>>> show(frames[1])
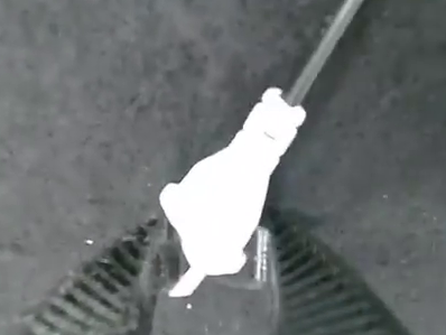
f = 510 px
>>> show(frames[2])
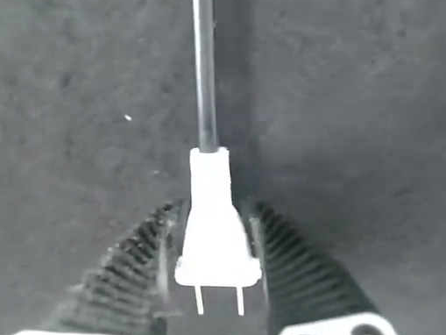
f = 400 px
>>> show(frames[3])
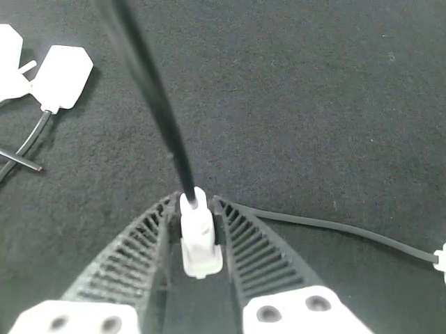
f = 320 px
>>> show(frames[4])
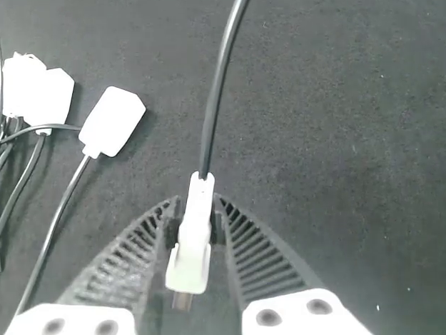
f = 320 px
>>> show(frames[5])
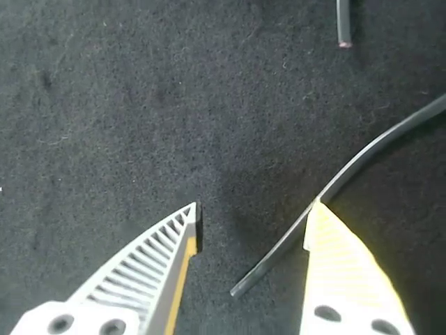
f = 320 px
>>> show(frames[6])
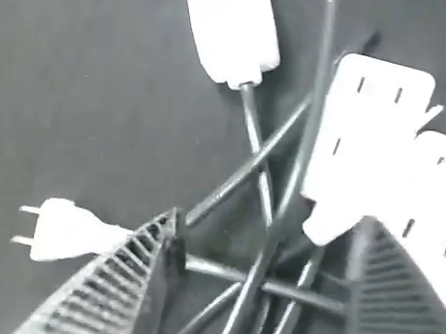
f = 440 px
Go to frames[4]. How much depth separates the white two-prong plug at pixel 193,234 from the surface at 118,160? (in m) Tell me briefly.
Roughly 0.125 metres.
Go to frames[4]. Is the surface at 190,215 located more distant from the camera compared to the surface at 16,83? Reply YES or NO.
NO
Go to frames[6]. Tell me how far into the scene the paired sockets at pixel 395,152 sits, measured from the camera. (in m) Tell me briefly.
It's roughly 0.139 metres from the lens.
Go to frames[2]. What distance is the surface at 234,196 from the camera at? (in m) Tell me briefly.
It's roughly 0.128 metres from the lens.
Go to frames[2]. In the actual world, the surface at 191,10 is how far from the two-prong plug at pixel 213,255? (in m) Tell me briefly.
About 0.068 metres apart.
